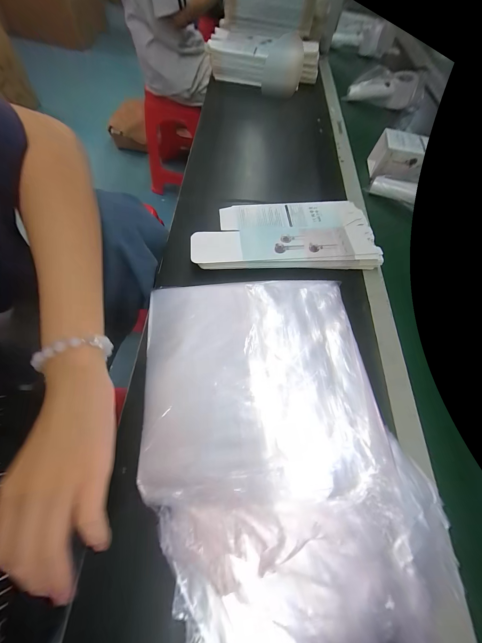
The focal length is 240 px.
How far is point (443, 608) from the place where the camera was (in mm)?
196

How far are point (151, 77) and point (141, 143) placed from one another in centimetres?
43.4

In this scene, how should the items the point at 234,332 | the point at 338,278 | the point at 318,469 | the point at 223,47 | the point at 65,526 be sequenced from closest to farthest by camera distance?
the point at 65,526
the point at 318,469
the point at 234,332
the point at 338,278
the point at 223,47

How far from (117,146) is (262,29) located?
4.041 ft

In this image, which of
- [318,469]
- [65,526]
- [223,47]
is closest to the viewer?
[65,526]

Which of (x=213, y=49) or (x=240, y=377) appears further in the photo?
(x=213, y=49)

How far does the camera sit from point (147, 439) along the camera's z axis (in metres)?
0.242

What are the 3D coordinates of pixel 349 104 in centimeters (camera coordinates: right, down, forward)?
(27.0, -53.9, 58.4)

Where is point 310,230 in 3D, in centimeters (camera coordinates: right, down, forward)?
(10.5, -13.7, 35.7)

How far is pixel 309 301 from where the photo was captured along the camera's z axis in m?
0.314

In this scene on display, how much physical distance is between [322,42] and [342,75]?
0.696ft

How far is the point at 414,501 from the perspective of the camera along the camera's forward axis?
230 mm

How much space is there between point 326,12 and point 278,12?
21.9 cm

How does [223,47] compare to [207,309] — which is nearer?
[207,309]

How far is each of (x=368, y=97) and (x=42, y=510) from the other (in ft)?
2.940

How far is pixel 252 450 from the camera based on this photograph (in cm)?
22.0

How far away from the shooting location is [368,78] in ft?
1.798

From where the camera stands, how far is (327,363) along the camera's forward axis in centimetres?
27.3

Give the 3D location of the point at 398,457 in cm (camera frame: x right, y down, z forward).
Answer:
(16.5, 14.3, 24.8)

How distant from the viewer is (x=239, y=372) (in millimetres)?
249

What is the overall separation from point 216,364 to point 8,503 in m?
0.182

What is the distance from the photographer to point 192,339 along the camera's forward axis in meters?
0.282
